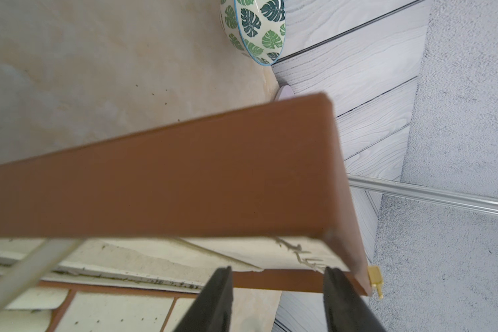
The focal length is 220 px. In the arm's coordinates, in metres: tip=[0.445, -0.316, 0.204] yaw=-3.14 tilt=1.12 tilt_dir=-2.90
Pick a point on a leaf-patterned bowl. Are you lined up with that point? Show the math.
Leaf-patterned bowl: pixel (252, 2)
Going straight down, the gripper lands at: (63, 189)
Gap right in the image ≈ 0.209 m
Gap up in the image ≈ 0.171 m
Image right, in the arm's axes = (cos(yaw), sin(yaw)) = (cos(-3.14), sin(-3.14)) = (-1.000, -0.002)
Image up, in the arm's axes = (-sin(yaw), cos(yaw)) = (0.002, -1.000)
Move = gap right * image right + gap up * image up = 0.209 * (-1.000, -0.002) + 0.171 * (0.002, -1.000) = (-0.209, -0.171) m
Goal = tip + move = (0.445, -0.316) + (-0.209, -0.171) = (0.236, -0.487) m
Length of the move = sqrt((-0.209)^2 + (-0.171)^2) = 0.270 m
Lined up (within 0.02 m)? 0.270 >= 0.02, so no
